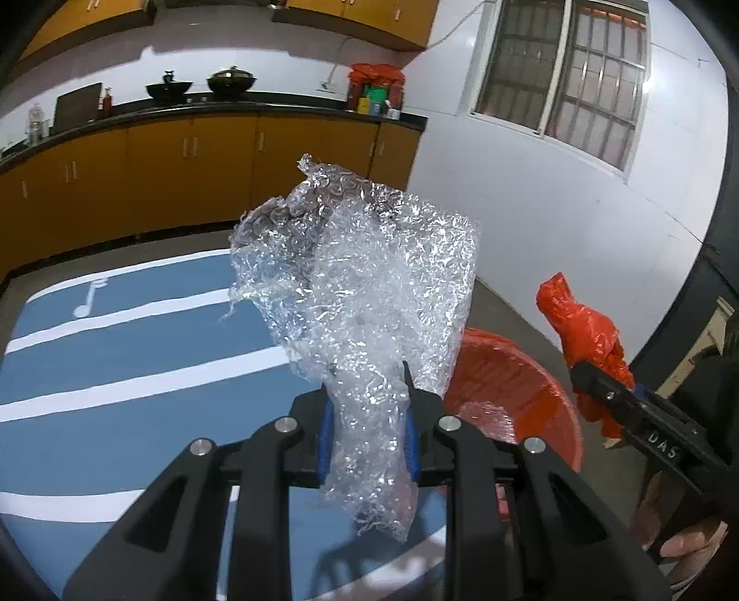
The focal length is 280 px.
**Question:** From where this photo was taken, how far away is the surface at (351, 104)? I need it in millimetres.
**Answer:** Close to 1798 millimetres.

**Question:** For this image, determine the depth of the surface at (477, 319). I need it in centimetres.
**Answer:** Depth: 134.5 centimetres.

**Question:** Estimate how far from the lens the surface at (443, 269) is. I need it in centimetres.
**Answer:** Its depth is about 15.7 centimetres.

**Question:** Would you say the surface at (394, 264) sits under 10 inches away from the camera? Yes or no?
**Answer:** yes

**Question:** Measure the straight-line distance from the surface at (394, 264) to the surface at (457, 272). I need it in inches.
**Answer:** Best guess: 1.5 inches.

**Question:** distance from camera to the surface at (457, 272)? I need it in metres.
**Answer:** About 0.156 metres from the camera.

